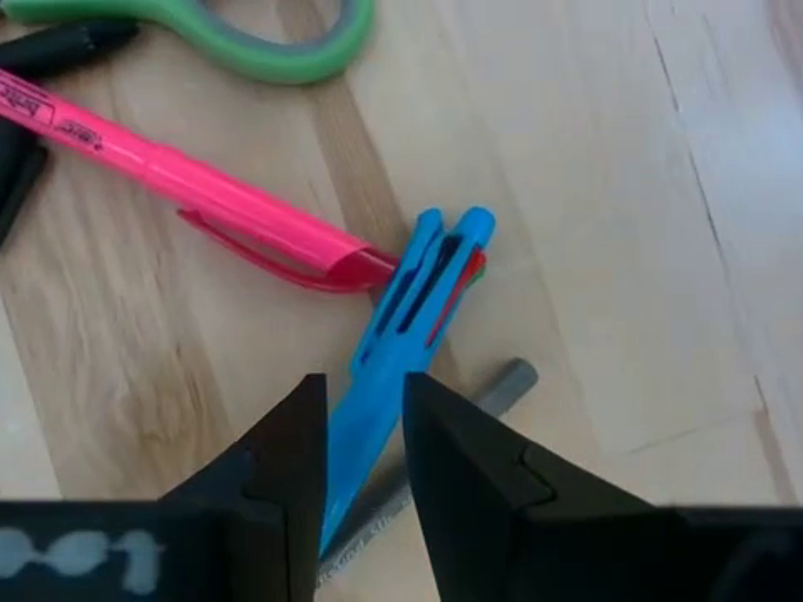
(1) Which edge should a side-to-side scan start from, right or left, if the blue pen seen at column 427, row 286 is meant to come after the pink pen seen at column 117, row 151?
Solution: left
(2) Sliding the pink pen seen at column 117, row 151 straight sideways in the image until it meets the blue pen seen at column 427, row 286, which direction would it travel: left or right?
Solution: right
